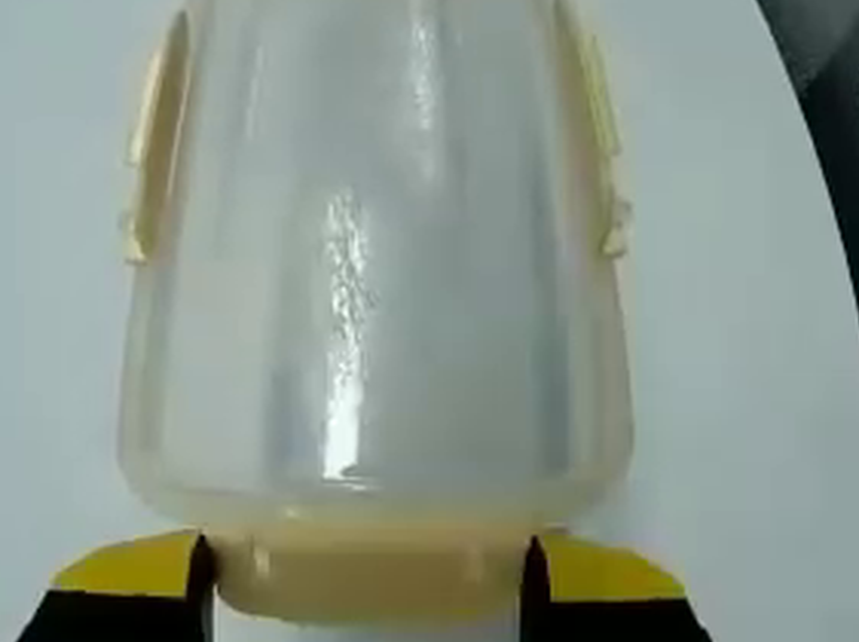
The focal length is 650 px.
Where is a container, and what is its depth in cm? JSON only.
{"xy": [374, 362], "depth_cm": 13.3}
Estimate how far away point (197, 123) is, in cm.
15.3
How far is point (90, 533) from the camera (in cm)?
23.3
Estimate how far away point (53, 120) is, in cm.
33.3
